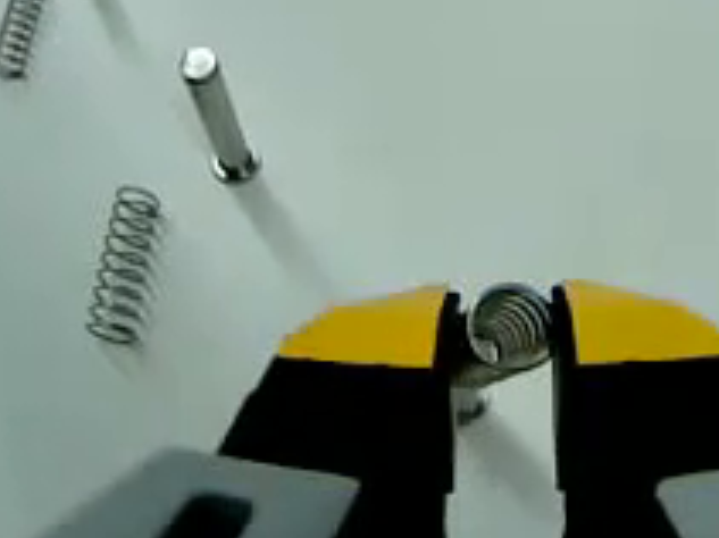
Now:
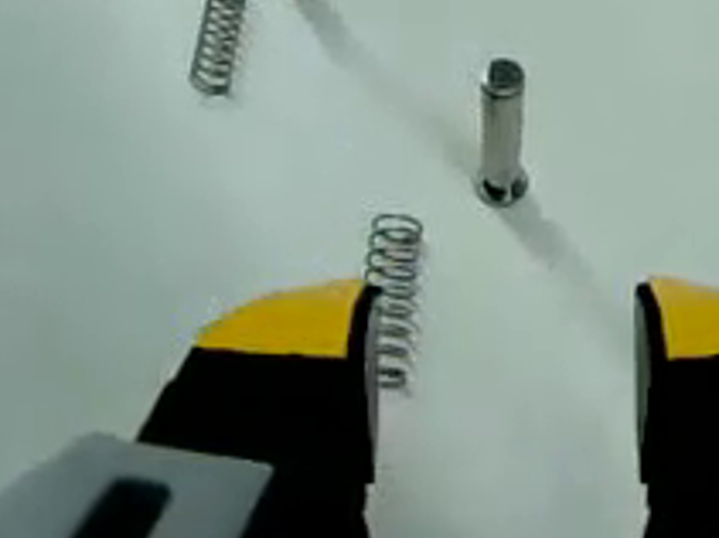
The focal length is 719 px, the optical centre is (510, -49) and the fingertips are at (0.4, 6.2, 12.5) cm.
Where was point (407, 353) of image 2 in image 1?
[139, 314]
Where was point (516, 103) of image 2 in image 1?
[219, 89]
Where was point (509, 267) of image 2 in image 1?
[243, 244]
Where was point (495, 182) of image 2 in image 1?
[228, 162]
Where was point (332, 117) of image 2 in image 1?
[110, 100]
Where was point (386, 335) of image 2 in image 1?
[122, 295]
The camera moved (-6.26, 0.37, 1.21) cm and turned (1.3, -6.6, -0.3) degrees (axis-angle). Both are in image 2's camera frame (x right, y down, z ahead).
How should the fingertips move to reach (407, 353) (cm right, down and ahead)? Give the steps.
In image 1: (139, 314)
Lens distortion: too large to triangulate
Depth: about 17.7 cm
Right of the camera: about -2.9 cm
Down from the camera: about 11.2 cm
Offset = (right, down, depth) - fingertips = (-2.9, 11.2, 17.7) - (0.4, 6.2, 12.5) = (-3.3, 5.0, 5.2) cm
Between the fingers? no
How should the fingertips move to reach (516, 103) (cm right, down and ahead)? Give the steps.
In image 1: (219, 89)
Lens distortion: too large to triangulate
Depth: about 18.5 cm
Right of the camera = (x - centre x) * depth / focal length = (516 - 510) * 18.5 / 719 = 0.2 cm
Down from the camera = (y - centre y) * depth / focal length = (103 - (-49)) * 18.5 / 719 = 3.9 cm
Offset = (right, down, depth) - fingertips = (0.2, 3.9, 18.5) - (0.4, 6.2, 12.5) = (-0.2, -2.3, 6.0) cm
Between the fingers? no
